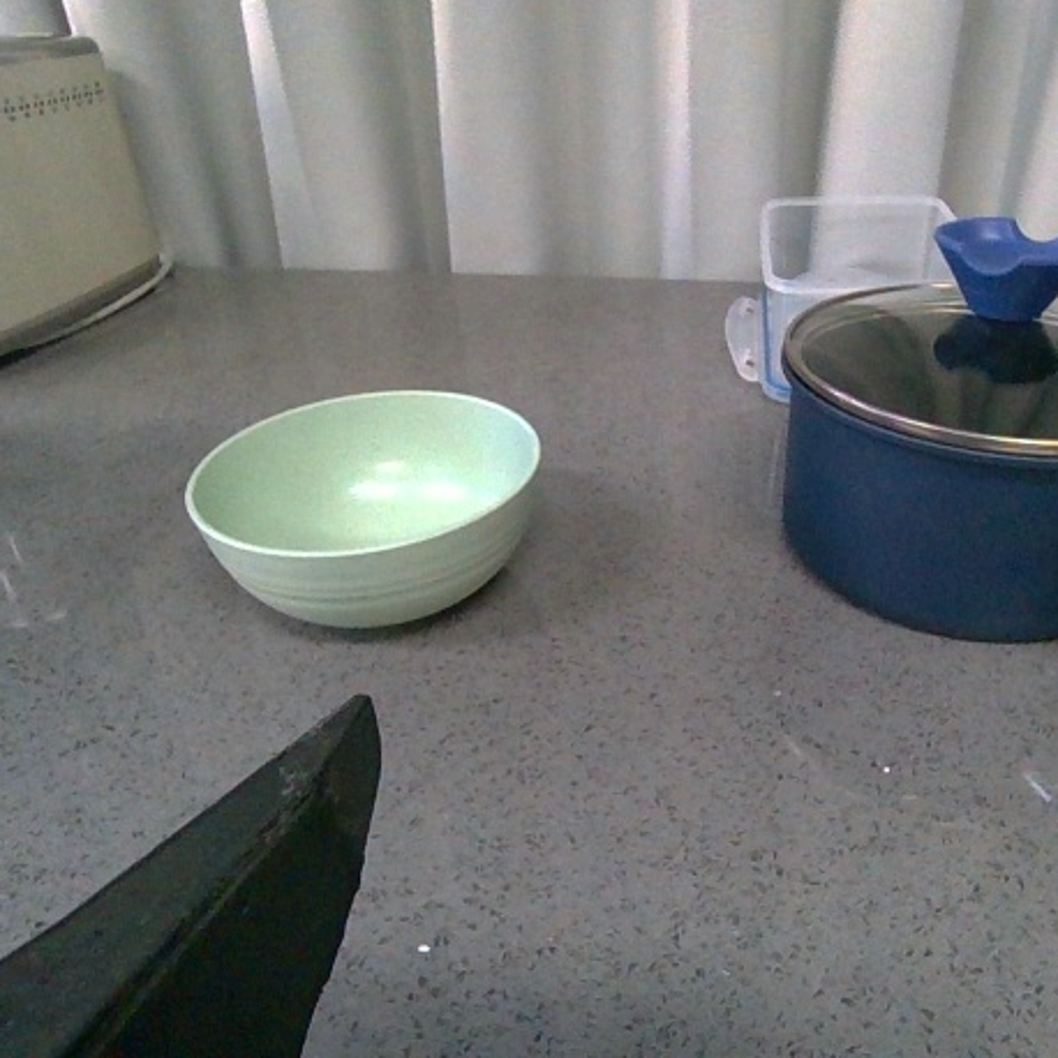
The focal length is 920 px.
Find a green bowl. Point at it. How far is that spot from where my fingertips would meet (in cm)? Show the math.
Where the fingertips would meet: at (736, 721), depth ≈ 10.0 cm
Green bowl: at (368, 509), depth ≈ 41.9 cm
Ahead = object depth - fingertip depth = 41.9 - 10.0 = 31.9 cm
Right of the fingertips ≈ -14.3 cm
Down from the fingertips ≈ -2.5 cm
Distance = √(ahead² + right² + down²) = √(31.9² + (-14.3)² + (-2.5)²) = 35.0 cm
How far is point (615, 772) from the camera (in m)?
0.30
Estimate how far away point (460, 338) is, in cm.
65.5
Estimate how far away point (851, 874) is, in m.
0.27
